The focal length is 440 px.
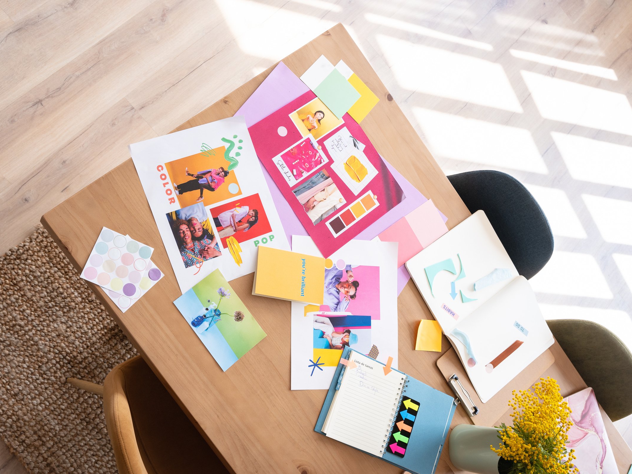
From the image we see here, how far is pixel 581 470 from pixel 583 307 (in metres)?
1.14

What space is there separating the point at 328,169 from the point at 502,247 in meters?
0.53

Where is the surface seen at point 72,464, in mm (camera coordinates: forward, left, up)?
(1492, 836, -780)

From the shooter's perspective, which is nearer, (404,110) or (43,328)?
(43,328)

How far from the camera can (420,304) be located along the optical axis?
113cm

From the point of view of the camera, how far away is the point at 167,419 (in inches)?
45.8

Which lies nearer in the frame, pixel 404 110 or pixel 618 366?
pixel 618 366

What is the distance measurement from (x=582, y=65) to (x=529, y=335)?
179 cm

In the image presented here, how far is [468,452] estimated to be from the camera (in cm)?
100

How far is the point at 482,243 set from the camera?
3.97 feet

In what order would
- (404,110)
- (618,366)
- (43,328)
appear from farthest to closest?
(404,110) > (43,328) > (618,366)

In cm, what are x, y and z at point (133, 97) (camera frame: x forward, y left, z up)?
(178, 74, 57)

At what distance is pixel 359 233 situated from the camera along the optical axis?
1.11 metres

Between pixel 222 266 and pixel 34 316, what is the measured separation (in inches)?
38.7

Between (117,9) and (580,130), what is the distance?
222 cm

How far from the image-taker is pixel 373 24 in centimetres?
208

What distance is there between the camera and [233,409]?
3.10 feet

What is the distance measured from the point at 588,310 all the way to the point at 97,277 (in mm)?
2093

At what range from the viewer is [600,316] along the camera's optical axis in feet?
6.85

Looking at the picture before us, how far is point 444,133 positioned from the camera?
212cm

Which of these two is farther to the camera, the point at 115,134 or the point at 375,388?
the point at 115,134

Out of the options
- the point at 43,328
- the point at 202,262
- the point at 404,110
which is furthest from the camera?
the point at 404,110

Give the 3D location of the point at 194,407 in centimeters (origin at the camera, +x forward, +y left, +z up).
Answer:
(92, 26, -36)
